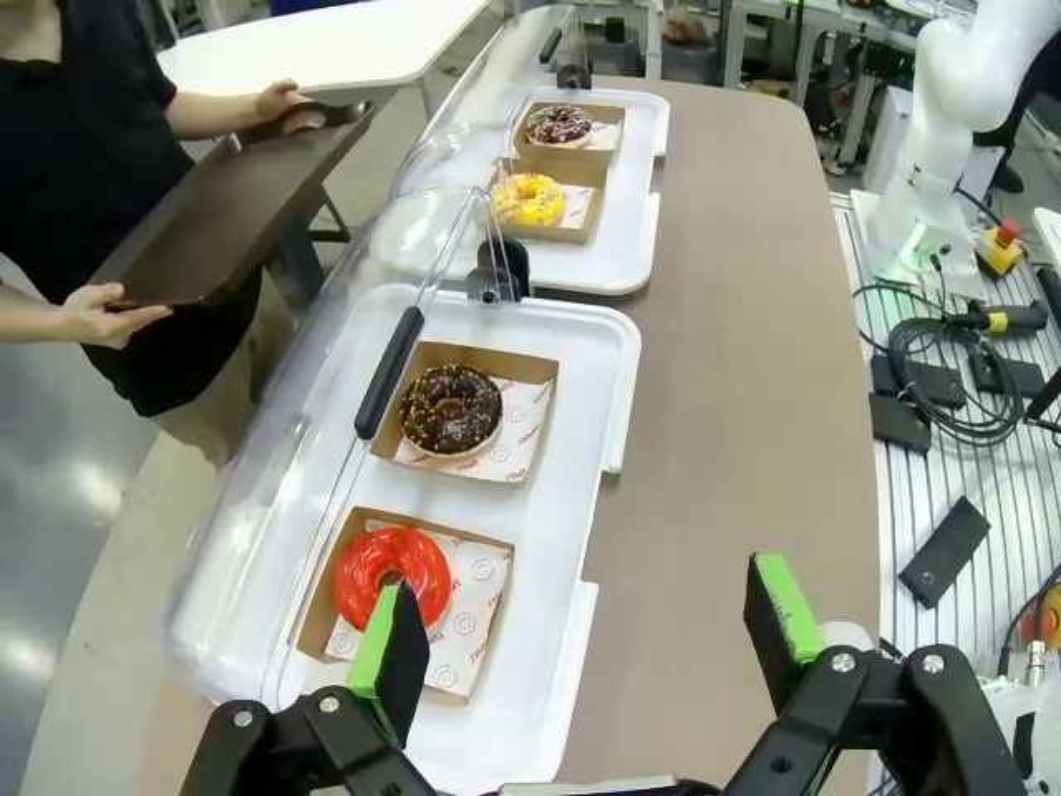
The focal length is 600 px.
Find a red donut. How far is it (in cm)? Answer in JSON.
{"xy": [392, 554], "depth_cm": 45.0}
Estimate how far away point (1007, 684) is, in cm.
40.0
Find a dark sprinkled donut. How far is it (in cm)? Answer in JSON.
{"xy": [557, 123], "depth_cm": 77.5}
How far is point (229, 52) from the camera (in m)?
1.295
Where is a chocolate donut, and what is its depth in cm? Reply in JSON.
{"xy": [451, 407], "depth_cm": 53.3}
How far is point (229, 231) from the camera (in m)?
0.610
